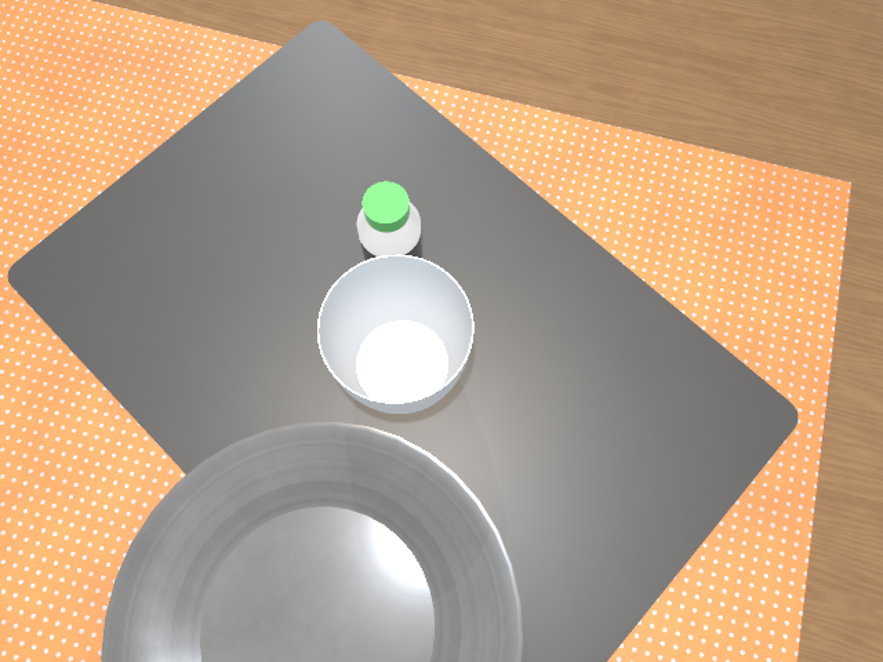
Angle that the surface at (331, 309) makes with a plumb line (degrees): 3
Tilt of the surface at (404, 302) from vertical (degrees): 13
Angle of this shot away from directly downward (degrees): 18
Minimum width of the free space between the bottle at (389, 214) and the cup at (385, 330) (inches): 0.6
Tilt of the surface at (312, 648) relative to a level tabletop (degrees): 0
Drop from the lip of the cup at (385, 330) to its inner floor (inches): 3.5
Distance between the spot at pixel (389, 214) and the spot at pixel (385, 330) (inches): 4.0
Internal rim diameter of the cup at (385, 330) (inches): 3.7
